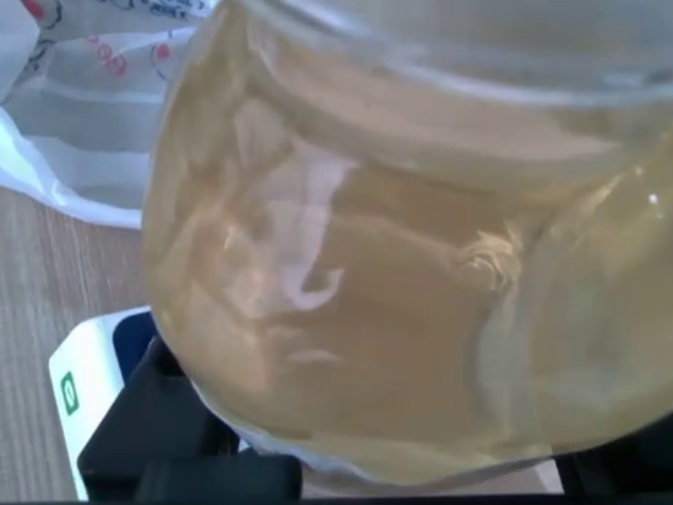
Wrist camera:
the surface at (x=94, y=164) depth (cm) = 30.3
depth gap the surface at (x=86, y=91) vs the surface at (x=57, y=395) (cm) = 10.8
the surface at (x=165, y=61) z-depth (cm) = 37.3
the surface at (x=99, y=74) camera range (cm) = 33.5
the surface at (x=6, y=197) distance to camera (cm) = 26.1
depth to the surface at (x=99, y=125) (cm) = 32.2
